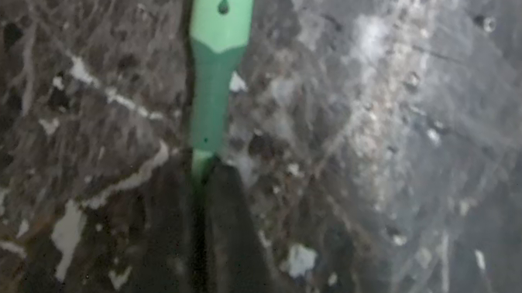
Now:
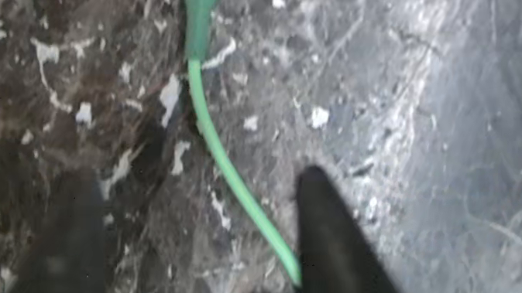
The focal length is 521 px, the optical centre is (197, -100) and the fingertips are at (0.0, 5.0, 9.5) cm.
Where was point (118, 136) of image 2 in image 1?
out of view
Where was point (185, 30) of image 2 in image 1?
[88, 132]
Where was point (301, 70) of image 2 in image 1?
[272, 189]
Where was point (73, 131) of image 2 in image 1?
out of view
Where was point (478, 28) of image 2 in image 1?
out of view
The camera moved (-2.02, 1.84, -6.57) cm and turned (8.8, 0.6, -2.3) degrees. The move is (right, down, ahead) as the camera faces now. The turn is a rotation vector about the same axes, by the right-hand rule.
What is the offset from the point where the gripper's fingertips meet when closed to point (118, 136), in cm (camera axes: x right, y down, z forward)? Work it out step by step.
Match in image 1: out of view, so can't triangulate
Depth by eye ≈ 15.2 cm
Right of the camera ≈ -2.3 cm
Down from the camera ≈ 6.4 cm
From the fingertips = (right, down, depth) − fingertips = (-2.3, 6.4, 15.2) − (0.0, 5.0, 9.5) = (-2.3, 1.4, 5.7) cm
Between the fingers? no
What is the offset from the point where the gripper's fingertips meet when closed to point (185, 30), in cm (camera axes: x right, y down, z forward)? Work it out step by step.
Match in image 1: (88, 132)
Lens distortion: small
Corrected for the turn = (88, 132) rotated by (-8.8, -0.6, 2.3) degrees = (61, 231)
Parallax in y = 231 − 30 = 201 px
Pixels from centre = 231 − (-100) = 331 px
Depth = (focal length × move down − pixels from centre × move ahead) ÷ parallax = (521 × 1.84 − 331 × (-6.57)) ÷ 201 = (958.64 − (-2174.67)) ÷ 201 = 3133.31 ÷ 201 = 15.6 cm
Right of the camera ≈ -0.4 cm
Down from the camera ≈ 3.6 cm
From the fingertips = (right, down, depth) − fingertips = (-0.4, 3.6, 15.6) − (0.0, 5.0, 9.5) = (-0.4, -1.4, 6.1) cm
Between the fingers? no
